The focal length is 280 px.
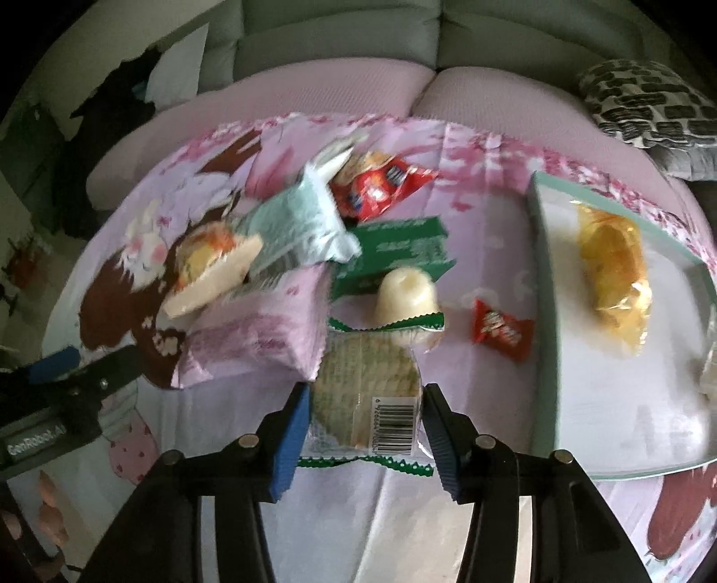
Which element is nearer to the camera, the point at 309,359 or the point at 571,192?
the point at 309,359

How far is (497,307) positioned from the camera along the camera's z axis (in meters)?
0.162

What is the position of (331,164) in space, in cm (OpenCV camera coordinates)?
(-2.2, -10.6, 17.1)

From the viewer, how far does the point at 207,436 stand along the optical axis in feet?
0.465

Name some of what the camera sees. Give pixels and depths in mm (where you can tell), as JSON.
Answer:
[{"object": "clear cracker packet", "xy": [371, 403]}, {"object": "cartoon-printed cloth", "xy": [488, 250], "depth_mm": 182}, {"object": "patterned cushion", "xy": [645, 107]}, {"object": "sofa", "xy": [340, 90], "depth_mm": 408}, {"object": "green box", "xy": [395, 250], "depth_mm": 161}, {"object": "mint pouch", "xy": [300, 228], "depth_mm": 146}]

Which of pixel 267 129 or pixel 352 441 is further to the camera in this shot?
pixel 267 129

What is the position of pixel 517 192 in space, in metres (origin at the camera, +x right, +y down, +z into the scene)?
(0.143, -0.116, 0.208)

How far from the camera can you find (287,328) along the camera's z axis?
120mm

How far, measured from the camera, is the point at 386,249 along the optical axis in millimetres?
163

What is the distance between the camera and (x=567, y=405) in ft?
0.414

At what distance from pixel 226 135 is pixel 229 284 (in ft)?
1.120

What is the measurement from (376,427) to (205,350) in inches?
3.73

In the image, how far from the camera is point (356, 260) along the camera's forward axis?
16.2cm

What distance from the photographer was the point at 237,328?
0.407 feet

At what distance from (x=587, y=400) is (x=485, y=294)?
0.100m

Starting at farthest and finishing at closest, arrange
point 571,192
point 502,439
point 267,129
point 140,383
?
point 267,129, point 571,192, point 140,383, point 502,439

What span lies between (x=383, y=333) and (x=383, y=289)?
0.031 metres

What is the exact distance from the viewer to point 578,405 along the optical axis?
0.125 metres
